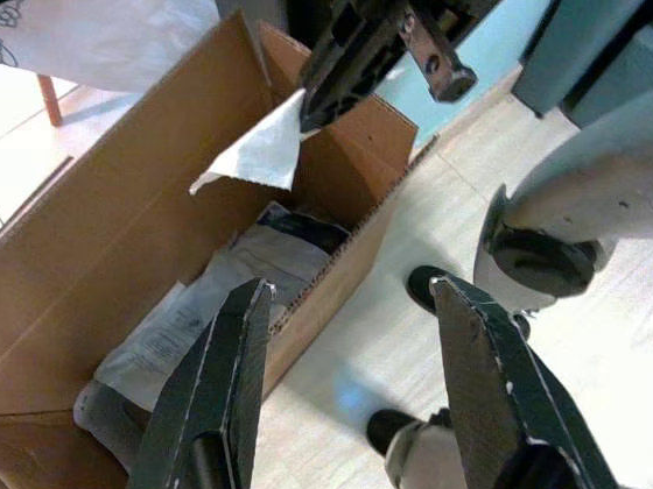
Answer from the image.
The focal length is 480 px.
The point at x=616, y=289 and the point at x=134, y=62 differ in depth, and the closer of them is the point at x=134, y=62.
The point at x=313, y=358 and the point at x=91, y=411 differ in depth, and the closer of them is the point at x=91, y=411.
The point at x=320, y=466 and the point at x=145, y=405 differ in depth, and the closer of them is the point at x=145, y=405.
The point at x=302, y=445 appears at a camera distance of 647 mm.
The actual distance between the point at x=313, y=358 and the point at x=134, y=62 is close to 465 mm.
